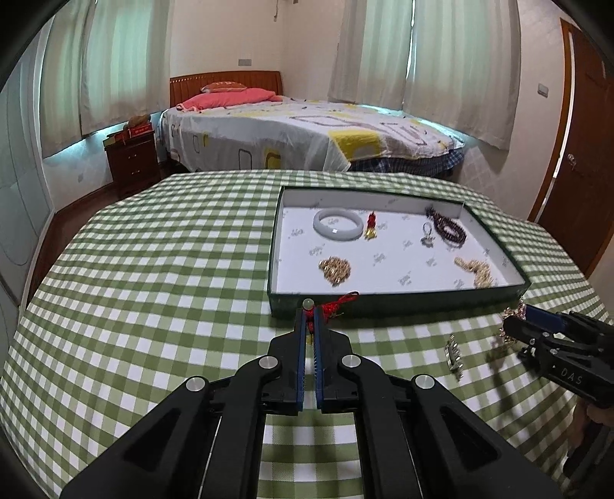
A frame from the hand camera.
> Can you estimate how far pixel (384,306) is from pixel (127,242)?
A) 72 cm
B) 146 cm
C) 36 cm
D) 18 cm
C) 36 cm
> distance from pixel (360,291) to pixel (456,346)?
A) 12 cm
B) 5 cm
A) 12 cm
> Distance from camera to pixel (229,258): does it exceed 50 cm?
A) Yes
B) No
B) No
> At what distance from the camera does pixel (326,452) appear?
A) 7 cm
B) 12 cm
B) 12 cm
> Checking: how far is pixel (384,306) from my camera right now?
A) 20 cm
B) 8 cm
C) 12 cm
A) 20 cm
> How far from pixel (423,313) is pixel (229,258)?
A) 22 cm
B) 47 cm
A) 22 cm
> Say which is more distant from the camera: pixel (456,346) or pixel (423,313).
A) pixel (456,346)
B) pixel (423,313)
B) pixel (423,313)
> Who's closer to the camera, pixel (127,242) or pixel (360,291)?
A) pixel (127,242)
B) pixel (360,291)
B) pixel (360,291)
